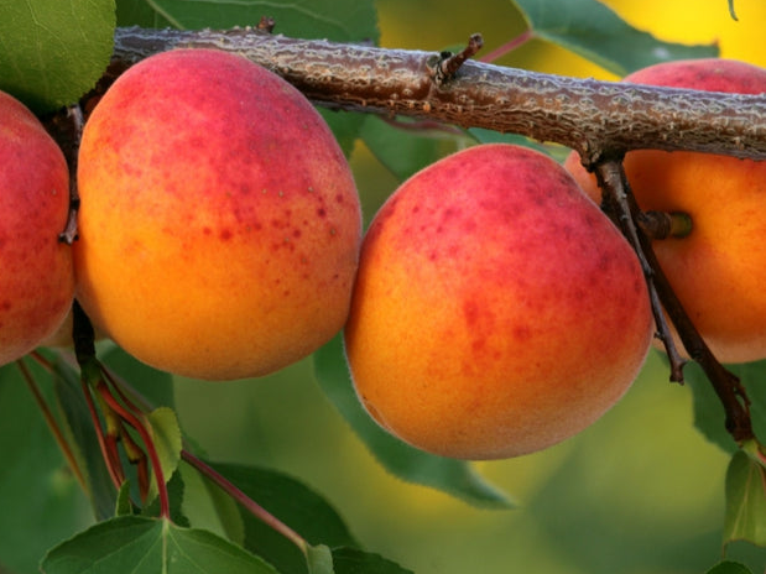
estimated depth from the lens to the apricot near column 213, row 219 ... 0.322 m
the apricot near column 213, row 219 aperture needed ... 0.045 m
